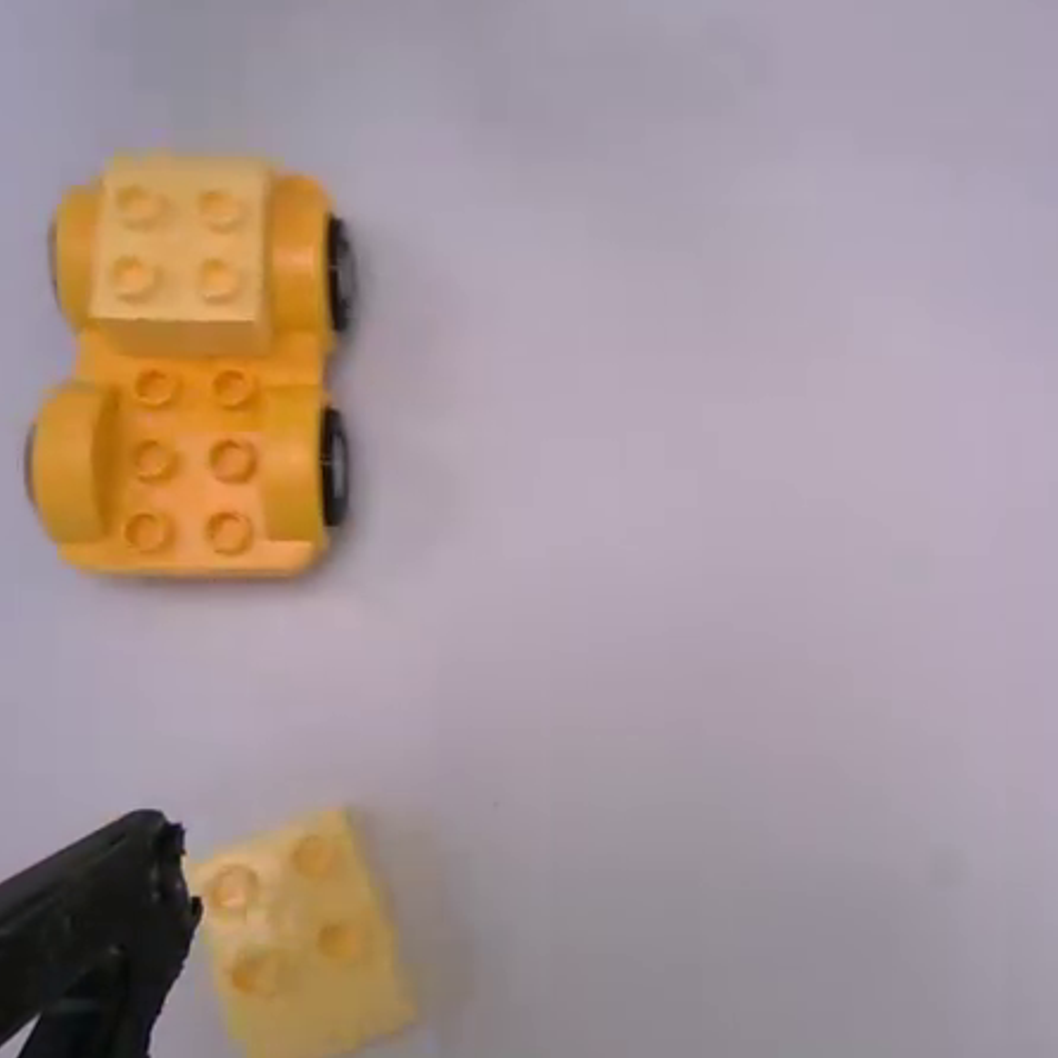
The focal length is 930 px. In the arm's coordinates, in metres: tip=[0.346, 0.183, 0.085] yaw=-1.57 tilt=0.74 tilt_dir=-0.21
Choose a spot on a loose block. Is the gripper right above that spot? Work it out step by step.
Loose block: at (307, 938)
Where the gripper would land: (538, 813)
Offset right in the image ≈ -0.046 m
Offset up in the image ≈ -0.023 m
Image right, in the arm's axes = (cos(yaw), sin(yaw)) = (cos(-1.57), sin(-1.57)) = (0.001, -1.000)
Image up, in the arm's axes = (-sin(yaw), cos(yaw)) = (1.000, 0.001)
Move = offset right × image right + offset up × image up = -0.046 × (0.001, -1.000) + (-0.023) × (1.000, 0.001) = (-0.023, 0.046) m
Goal = tip + move = (0.346, 0.183) + (-0.023, 0.046) = (0.323, 0.229) m
Distance to move = √((-0.023)² + 0.046²) = 0.051 m
Lined up (within 0.02 m)? 0.051 ≥ 0.02, so no
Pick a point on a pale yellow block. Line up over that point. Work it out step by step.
Pale yellow block: at (183, 259)
Where the gripper would land: (538, 813)
Offset right in the image ≈ -0.078 m
Offset up in the image ≈ 0.109 m
Image right, in the arm's axes = (cos(yaw), sin(yaw)) = (cos(-1.57), sin(-1.57)) = (0.001, -1.000)
Image up, in the arm's axes = (-sin(yaw), cos(yaw)) = (1.000, 0.001)
Move = offset right × image right + offset up × image up = -0.078 × (0.001, -1.000) + 0.109 × (1.000, 0.001) = (0.109, 0.078) m
Goal = tip + move = (0.346, 0.183) + (0.109, 0.078) = (0.455, 0.261) m
Distance to move = √(0.109² + 0.078²) = 0.134 m
Lined up already (within 0.02 m)? 0.134 ≥ 0.02, so no
